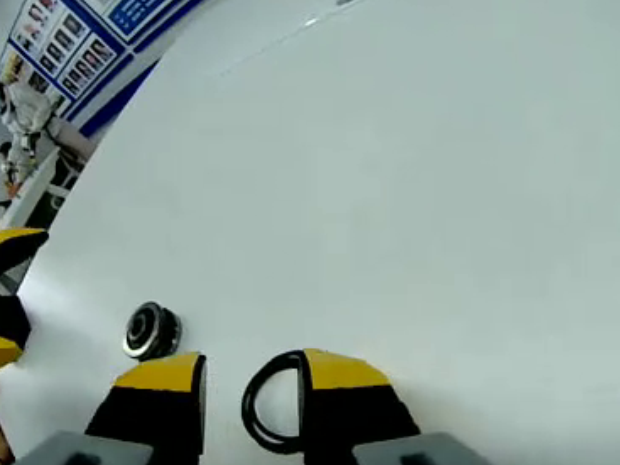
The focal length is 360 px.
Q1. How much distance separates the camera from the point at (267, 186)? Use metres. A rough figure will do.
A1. 0.25 metres.

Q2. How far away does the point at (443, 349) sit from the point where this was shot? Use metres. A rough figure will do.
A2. 0.13 metres.

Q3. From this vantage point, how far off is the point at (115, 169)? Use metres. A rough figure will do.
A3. 0.52 metres.

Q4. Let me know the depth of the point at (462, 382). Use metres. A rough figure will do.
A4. 0.11 metres.

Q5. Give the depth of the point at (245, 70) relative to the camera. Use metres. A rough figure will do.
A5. 0.41 metres.

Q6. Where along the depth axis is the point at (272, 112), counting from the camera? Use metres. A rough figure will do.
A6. 0.31 metres.

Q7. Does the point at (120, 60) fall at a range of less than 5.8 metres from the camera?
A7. Yes.

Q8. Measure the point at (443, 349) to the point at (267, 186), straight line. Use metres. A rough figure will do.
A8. 0.16 metres.

